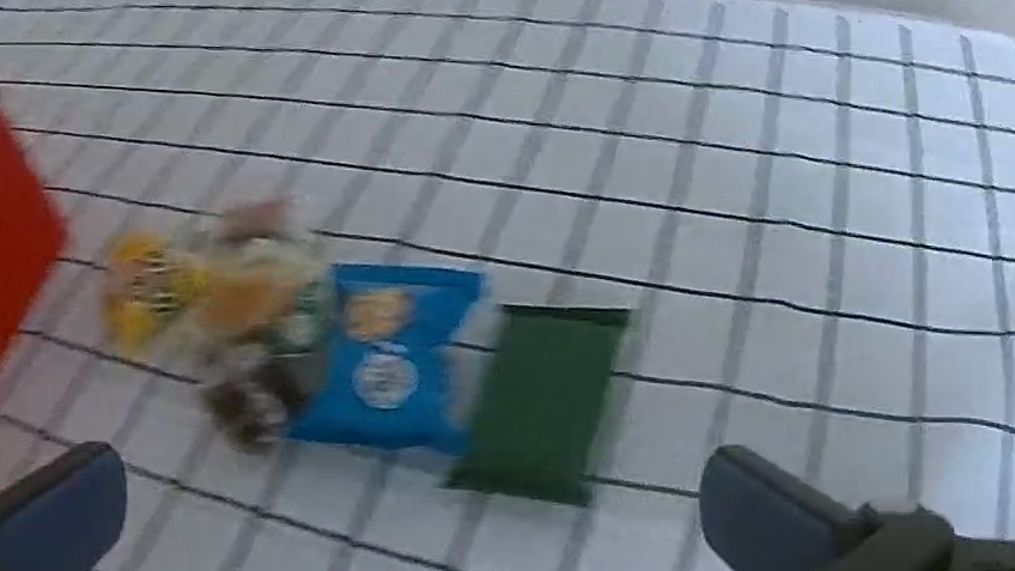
To push the dark green packet at <540, 414> closer to the blue packet at <387, 388>, which way in the camera image should the gripper shove it, left or right?

Left.

Of the blue packet at <387, 388> or the dark green packet at <540, 414>, which would a left-moving sweep hit last?

The blue packet.

